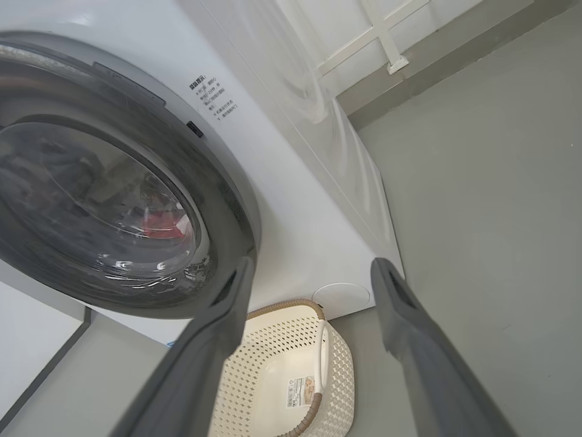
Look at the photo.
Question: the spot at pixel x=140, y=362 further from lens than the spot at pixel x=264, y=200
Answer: yes

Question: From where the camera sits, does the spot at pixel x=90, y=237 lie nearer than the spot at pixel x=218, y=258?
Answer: no

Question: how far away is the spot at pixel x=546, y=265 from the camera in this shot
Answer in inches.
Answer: 17.0

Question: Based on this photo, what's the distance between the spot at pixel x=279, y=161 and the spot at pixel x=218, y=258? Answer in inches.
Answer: 6.9

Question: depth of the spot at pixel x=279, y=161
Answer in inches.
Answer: 14.4

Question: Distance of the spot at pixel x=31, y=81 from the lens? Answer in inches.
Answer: 11.3

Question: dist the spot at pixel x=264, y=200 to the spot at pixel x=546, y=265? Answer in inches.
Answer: 17.3

